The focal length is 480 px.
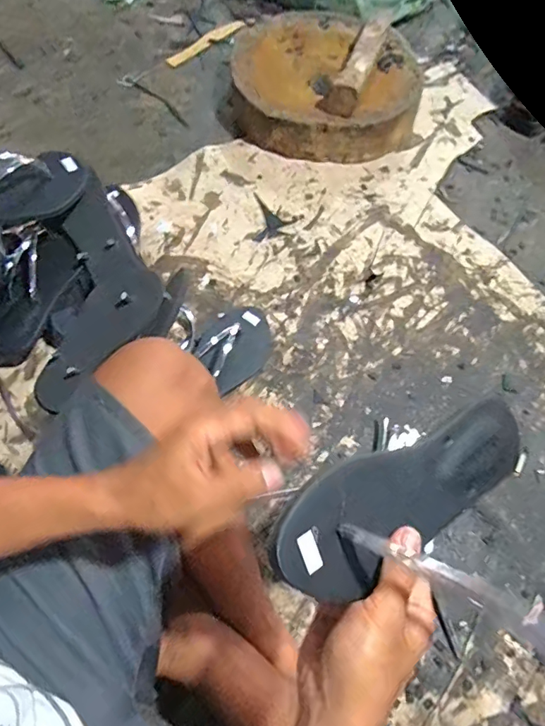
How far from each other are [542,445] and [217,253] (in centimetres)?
58.2

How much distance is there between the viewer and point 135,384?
0.477 m

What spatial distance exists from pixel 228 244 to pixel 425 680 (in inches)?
27.07

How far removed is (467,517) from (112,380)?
0.483m

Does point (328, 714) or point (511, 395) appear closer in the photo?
point (328, 714)

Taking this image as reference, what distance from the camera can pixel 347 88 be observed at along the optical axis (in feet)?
2.735

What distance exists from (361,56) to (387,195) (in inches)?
9.49

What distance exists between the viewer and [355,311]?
0.769m

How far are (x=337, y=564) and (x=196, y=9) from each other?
4.226ft

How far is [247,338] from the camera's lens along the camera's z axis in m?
0.716

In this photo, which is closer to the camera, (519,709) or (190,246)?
(519,709)

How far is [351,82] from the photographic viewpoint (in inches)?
33.34

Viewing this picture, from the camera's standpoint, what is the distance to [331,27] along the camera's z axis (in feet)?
3.243

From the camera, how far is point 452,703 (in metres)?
0.541

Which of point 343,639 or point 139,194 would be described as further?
point 139,194

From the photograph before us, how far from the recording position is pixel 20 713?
278mm

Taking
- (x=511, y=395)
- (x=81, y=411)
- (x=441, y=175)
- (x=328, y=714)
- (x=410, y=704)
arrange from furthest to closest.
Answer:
(x=441, y=175), (x=511, y=395), (x=410, y=704), (x=81, y=411), (x=328, y=714)

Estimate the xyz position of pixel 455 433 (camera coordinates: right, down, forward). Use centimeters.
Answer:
(14.5, 5.6, 37.7)

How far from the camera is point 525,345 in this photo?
744 mm

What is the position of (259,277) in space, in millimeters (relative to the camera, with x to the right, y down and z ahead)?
(-22, -141, 797)

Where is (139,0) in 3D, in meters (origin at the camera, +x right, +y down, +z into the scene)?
(-0.312, -0.845, 1.145)

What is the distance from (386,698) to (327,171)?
2.726 ft

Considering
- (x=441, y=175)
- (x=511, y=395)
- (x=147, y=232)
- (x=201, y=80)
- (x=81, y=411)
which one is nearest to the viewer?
(x=81, y=411)
